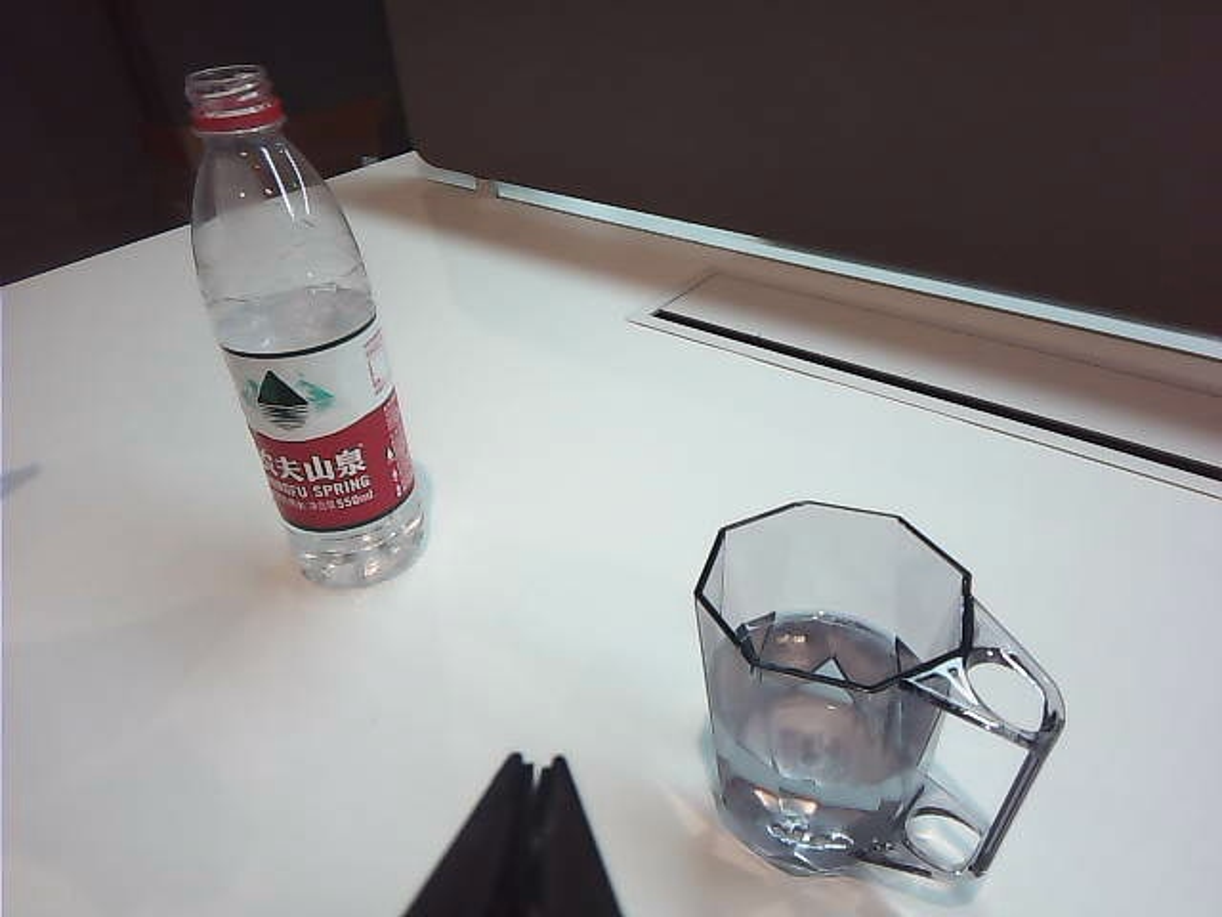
Prompt: Would the bottle go between two walls 100 millimetres apart? (yes/no)
Response: Yes.

Prompt: Depth estimate for the bottle, please.
Response: ~332 millimetres.

Prompt: What length does the bottle have?
Response: ~227 millimetres.

